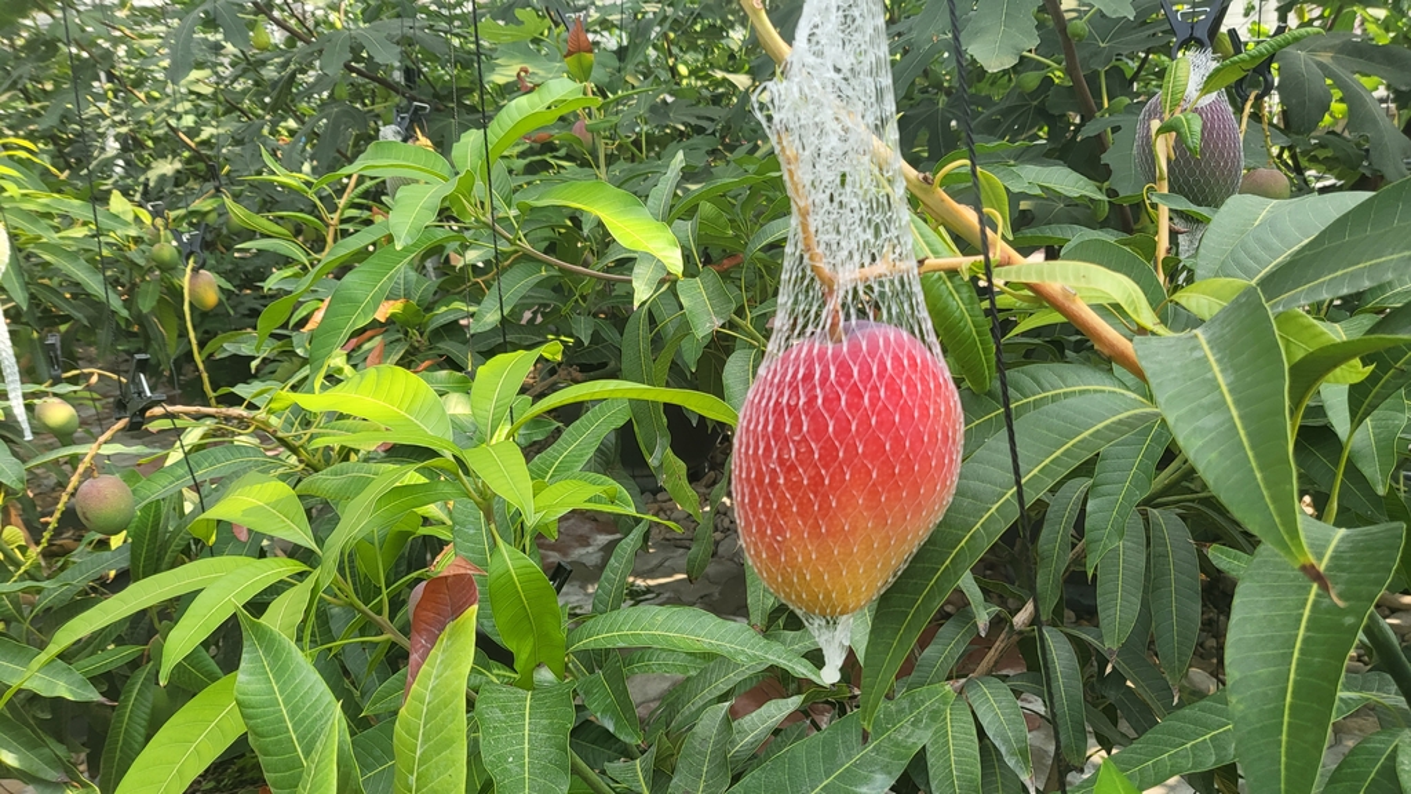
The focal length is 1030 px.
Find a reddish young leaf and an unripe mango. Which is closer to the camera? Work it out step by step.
Reddish young leaf: at (437, 609), depth ≈ 59.5 cm
Unripe mango: at (845, 463), depth ≈ 40.4 cm
Depths: 40.4 < 59.5
Answer: unripe mango
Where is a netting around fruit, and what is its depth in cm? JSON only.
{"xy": [1214, 149], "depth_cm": 78.2}
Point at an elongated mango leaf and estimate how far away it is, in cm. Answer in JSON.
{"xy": [990, 518], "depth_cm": 45.6}
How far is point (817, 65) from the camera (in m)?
0.396
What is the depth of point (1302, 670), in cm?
38.3
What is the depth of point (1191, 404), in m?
0.372
